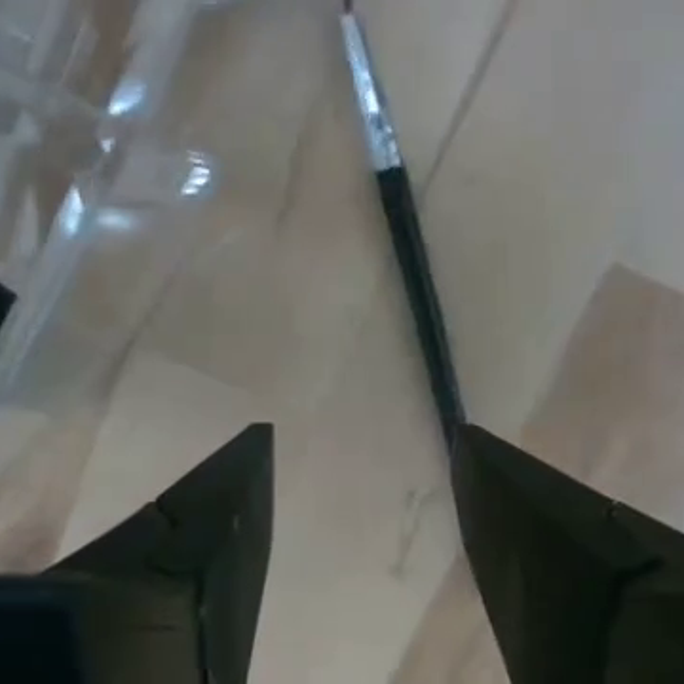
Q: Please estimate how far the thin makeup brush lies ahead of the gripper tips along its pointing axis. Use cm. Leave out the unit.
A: 3.9
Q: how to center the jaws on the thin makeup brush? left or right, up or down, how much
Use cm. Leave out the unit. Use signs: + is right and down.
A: [+0.2, -5.9]
